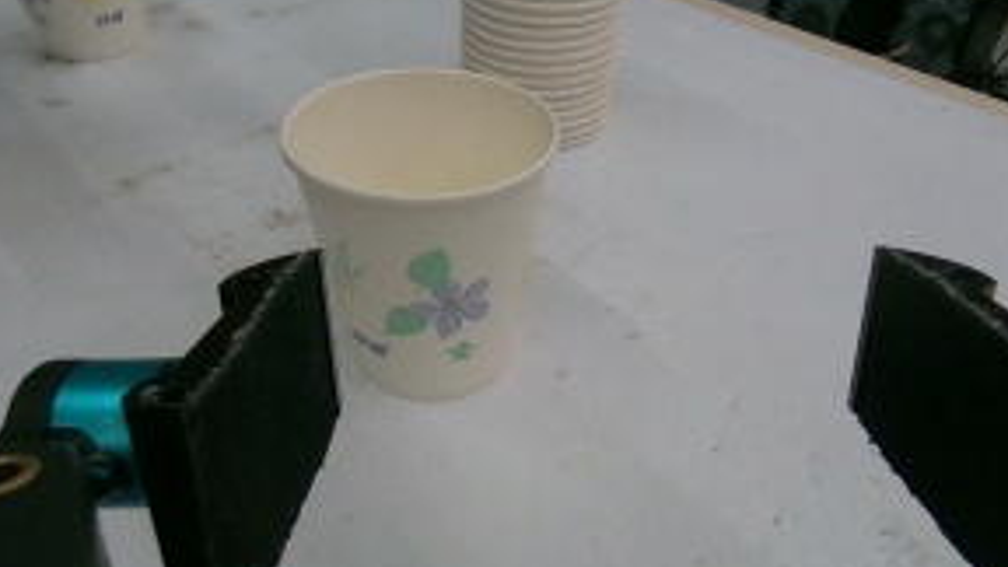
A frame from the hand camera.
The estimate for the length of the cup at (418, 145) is 3.7 in.
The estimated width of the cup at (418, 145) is 2.4 in.
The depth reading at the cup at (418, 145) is 9.2 in.
